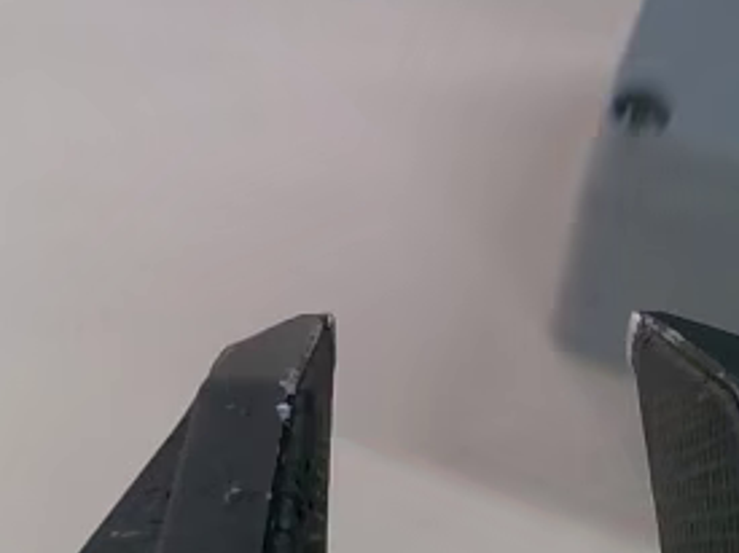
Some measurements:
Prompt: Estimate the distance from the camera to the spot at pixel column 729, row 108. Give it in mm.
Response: 139 mm

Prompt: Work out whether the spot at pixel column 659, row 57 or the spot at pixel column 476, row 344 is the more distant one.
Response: The spot at pixel column 476, row 344

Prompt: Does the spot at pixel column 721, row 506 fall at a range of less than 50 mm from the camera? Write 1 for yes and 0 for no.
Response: 0

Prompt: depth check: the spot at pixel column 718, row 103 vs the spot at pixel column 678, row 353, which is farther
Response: The spot at pixel column 718, row 103

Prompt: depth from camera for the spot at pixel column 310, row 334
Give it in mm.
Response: 91 mm

